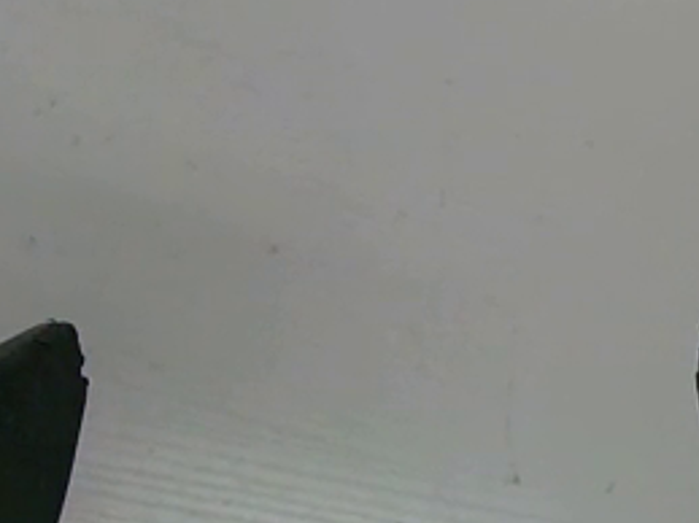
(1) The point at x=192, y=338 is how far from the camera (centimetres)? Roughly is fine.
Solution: The camera sees the point at x=192, y=338 at a depth of 39 cm.
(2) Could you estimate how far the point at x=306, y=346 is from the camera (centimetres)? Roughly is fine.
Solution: From where the picture was taken, the point at x=306, y=346 is about 40 cm away.
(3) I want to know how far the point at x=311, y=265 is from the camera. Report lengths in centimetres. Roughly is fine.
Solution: Measured from the camera, the point at x=311, y=265 is 41 cm away.
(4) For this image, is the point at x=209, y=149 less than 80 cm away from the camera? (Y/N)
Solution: Y
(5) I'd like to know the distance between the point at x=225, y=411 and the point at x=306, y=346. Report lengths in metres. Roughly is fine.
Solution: The distance from the point at x=225, y=411 to the point at x=306, y=346 is 0.04 m.
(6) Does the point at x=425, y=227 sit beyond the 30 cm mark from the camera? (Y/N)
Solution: Y
